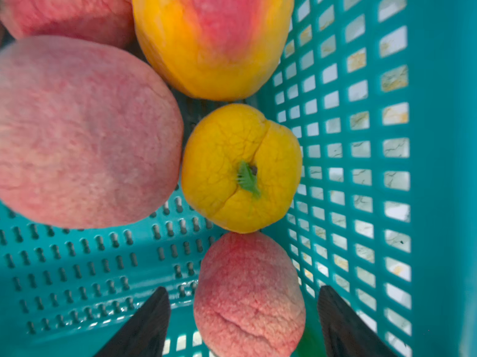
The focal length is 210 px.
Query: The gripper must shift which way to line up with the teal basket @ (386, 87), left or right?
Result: Relative to the gripper, the teal basket @ (386, 87) is on the right.
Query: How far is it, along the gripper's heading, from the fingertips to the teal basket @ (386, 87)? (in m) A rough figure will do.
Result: The axial distance from the jaws to the teal basket @ (386, 87) is 0.02 m.
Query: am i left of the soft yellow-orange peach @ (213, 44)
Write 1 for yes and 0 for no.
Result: 0
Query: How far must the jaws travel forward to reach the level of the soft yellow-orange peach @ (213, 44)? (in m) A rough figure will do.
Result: Moving straight along its axis, the tool tip reaches the level of the soft yellow-orange peach @ (213, 44) after 0.03 m.
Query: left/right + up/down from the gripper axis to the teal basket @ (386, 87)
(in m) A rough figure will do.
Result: In the gripper's own frame, pointing the fingers straight at the teal basket @ (386, 87) calls for a shift of 0.05 m to the right and 0.08 m up.
